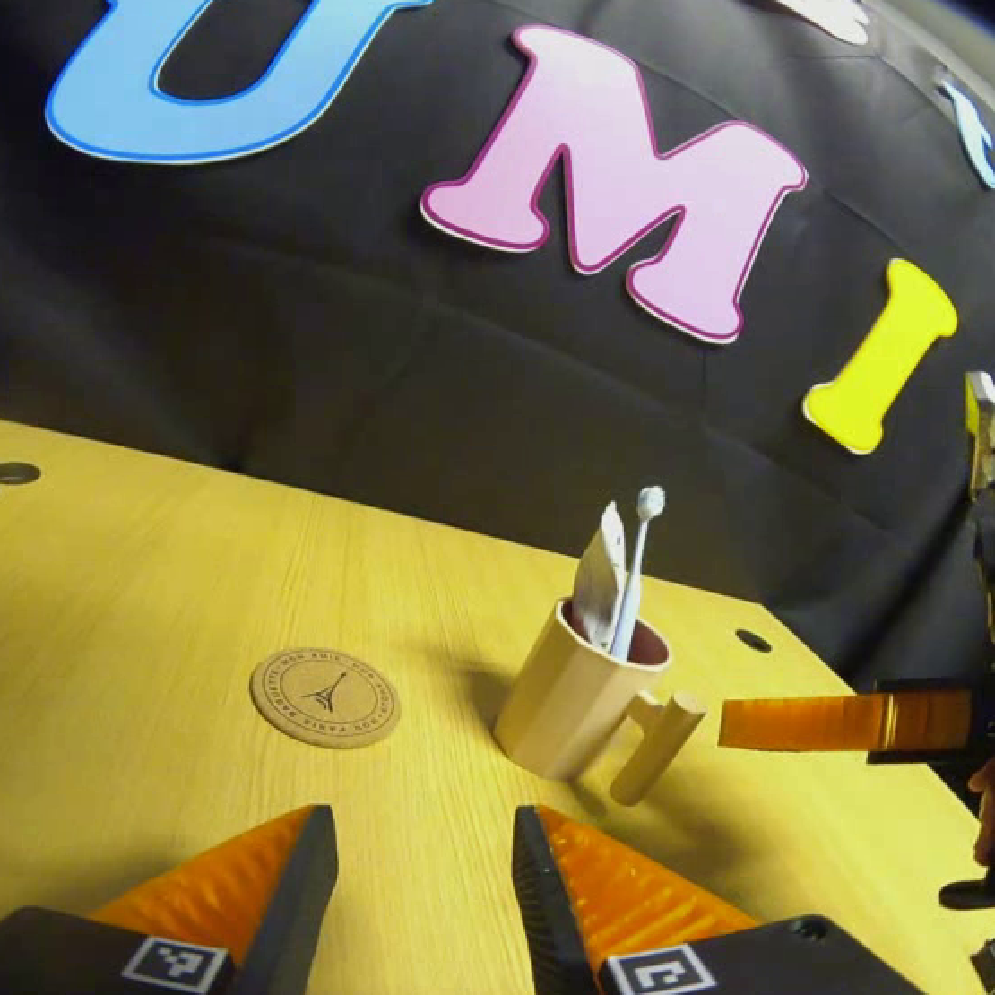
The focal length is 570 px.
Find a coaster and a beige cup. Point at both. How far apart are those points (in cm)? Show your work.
Coaster: at (323, 696), depth: about 32.4 cm
Beige cup: at (578, 687), depth: about 29.5 cm
Difference across the image: about 14.3 cm
Depth difference = 32.4 - 29.5 = 2.9 cm
Distance = sqrt(difference across the image^2 + depth difference^2) = sqrt(14.3^2 + 2.9^2) = 14.6 cm
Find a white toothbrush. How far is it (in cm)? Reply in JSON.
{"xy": [626, 615], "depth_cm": 29.2}
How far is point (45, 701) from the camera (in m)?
0.24
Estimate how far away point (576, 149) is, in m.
0.39
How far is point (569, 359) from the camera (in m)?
0.53
